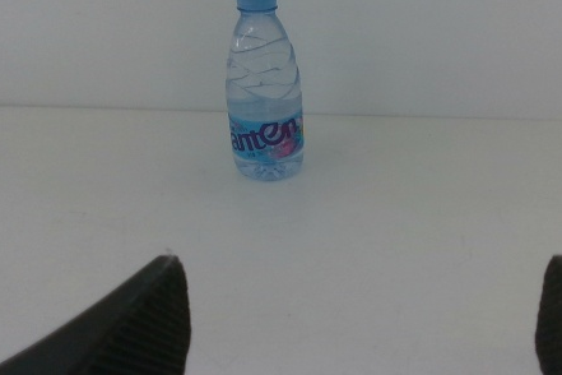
Operator: How much left-right adjustment before the fingers are lined up with the bottle at pixel (264, 98)? Round it. Tell me briefly.
Robot: 0.06 m to the left to line up with the bottle at pixel (264, 98).
Operator: Distance from the jaw tips to the bottle at pixel (264, 98) along the approach axis? Round it. Tell me briefly.
Robot: 0.37 m ahead.
